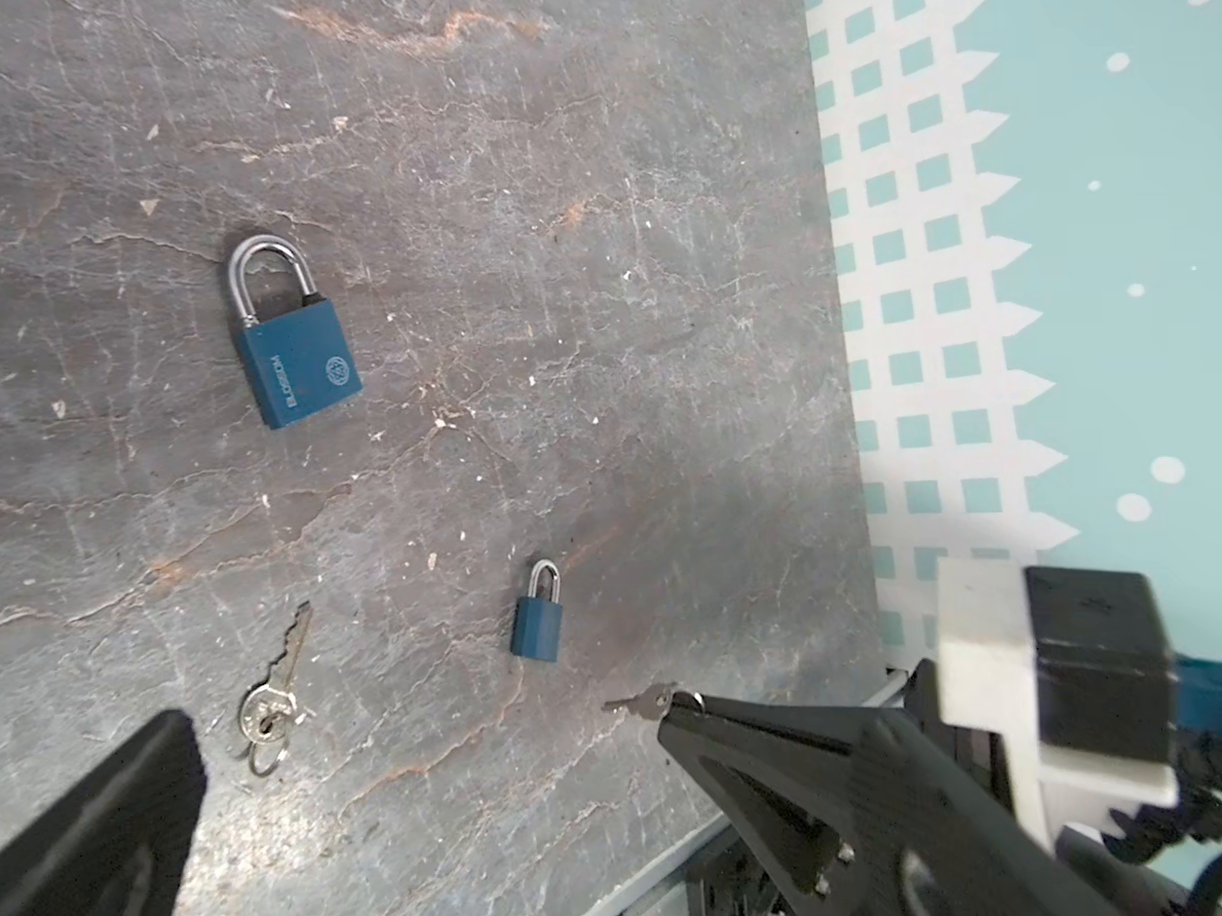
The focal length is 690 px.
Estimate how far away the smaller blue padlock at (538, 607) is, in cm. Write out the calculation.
Real size ≈ 4.5 cm
Edges: (532, 658), (545, 559)
Size in the image = √((545 - 532)² + (658 - 559)²) = 100 px
Depth = focal length × real size / size in the image = 690 × 4.5 / 100 = 31.1 cm
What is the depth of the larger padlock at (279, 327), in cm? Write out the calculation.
Real size ≈ 3.6 cm
Edges: (238, 343), (333, 307)
Size in the image = √((333 - 238)² + (343 - 307)²) = 102 px
Depth = focal length × real size / size in the image = 690 × 3.6 / 102 = 24.4 cm
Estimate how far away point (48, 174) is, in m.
0.21
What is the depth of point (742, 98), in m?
0.60
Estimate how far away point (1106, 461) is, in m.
0.58
